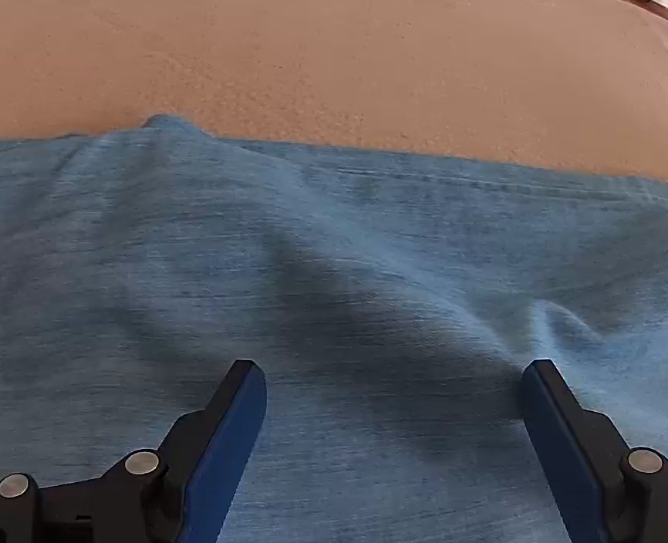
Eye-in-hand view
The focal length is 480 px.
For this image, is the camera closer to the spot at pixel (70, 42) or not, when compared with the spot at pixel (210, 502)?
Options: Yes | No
No
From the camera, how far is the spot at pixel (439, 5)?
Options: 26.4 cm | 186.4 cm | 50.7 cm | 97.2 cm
26.4 cm
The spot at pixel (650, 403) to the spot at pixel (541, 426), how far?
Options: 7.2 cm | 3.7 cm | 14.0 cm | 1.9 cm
7.2 cm
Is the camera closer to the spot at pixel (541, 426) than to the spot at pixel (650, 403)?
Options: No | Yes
Yes
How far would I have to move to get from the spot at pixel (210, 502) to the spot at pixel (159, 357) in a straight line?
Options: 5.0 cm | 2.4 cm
5.0 cm
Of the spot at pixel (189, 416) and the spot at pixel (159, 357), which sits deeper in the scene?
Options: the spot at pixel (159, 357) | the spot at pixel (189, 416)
the spot at pixel (159, 357)
